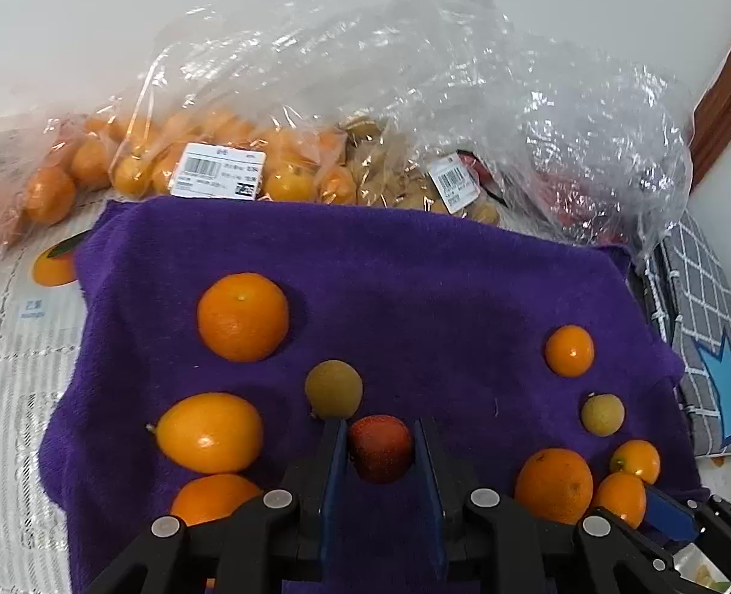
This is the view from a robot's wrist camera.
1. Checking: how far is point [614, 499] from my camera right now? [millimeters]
131 mm
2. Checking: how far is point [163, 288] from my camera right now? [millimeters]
157 mm
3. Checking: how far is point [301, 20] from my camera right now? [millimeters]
201 mm
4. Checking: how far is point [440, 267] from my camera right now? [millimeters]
220 mm
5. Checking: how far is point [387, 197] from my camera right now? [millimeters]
238 mm
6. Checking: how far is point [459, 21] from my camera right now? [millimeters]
230 mm
